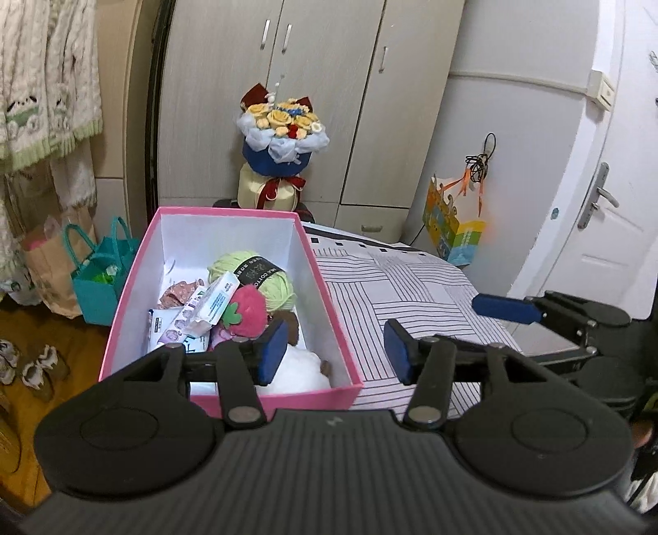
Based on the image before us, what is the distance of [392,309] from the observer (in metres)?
0.479

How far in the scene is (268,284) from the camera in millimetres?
355

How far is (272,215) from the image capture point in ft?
1.417

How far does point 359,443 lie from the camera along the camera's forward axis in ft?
0.170

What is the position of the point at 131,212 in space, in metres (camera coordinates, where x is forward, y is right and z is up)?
(1.078, -0.835, 0.174)

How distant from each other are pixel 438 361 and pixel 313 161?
1083mm

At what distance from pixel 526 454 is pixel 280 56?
3.531ft

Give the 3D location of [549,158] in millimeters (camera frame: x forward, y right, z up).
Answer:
(660, 599, 263)

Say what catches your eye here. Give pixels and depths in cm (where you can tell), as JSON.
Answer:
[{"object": "teal bag", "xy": [99, 280]}, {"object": "pink box", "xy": [335, 329], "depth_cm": 28.0}, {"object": "striped bedcover", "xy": [411, 284], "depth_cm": 55.4}, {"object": "white plush toy", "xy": [298, 368], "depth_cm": 25.7}, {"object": "pink plush strawberry", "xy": [247, 309], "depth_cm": 31.0}, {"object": "flower bouquet", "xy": [280, 144], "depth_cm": 74.5}]

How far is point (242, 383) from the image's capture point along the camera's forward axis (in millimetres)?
74

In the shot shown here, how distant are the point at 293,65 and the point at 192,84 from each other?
0.340 meters

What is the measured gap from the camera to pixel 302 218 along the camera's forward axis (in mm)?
1006

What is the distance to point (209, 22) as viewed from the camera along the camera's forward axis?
70.4cm

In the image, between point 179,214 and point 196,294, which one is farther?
point 179,214

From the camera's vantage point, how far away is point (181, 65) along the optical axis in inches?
29.81

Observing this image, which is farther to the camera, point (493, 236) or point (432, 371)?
point (493, 236)

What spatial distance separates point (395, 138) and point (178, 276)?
0.997m

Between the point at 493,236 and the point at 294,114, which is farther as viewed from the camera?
the point at 493,236
